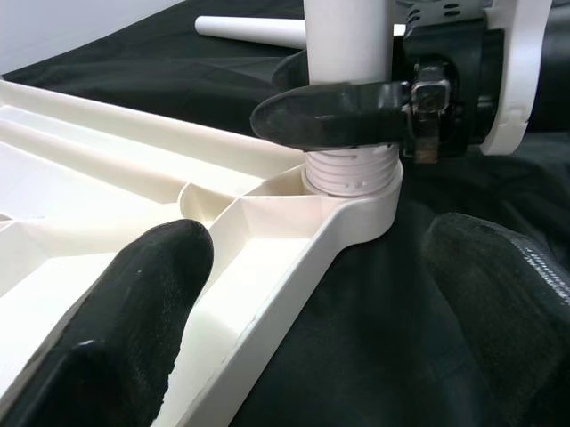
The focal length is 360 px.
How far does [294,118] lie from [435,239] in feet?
0.229

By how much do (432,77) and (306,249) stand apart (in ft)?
0.253

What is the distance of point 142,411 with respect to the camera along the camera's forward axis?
0.065 m

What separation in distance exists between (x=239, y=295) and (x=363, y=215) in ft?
0.217

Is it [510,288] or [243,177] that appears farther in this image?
[243,177]

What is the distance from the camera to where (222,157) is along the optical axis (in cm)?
21.7

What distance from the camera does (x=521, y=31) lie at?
0.112 meters

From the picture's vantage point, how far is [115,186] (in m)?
0.222

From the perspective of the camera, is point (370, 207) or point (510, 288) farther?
point (370, 207)

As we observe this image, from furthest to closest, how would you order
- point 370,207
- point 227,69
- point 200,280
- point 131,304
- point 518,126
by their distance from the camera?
point 227,69 → point 370,207 → point 518,126 → point 200,280 → point 131,304

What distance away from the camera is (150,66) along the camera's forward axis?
37.5cm

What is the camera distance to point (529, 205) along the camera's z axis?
0.607ft

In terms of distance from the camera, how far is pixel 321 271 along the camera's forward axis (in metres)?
0.164

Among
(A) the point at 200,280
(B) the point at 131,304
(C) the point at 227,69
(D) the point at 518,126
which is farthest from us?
(C) the point at 227,69

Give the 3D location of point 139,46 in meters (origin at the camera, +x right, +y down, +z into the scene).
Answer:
(-0.177, -0.199, 0.432)

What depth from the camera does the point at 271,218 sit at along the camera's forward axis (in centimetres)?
17.3

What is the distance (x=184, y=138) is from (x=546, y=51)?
18.3 cm

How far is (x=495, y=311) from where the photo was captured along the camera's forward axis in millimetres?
70

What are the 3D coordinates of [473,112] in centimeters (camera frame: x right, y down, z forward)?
(6.6, -3.5, 12.7)

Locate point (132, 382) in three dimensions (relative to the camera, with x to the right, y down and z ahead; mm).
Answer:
(-26, 29, 61)

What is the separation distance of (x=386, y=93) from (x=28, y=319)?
0.584ft

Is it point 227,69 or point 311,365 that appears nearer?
point 311,365

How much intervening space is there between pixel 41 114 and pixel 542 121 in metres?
0.334
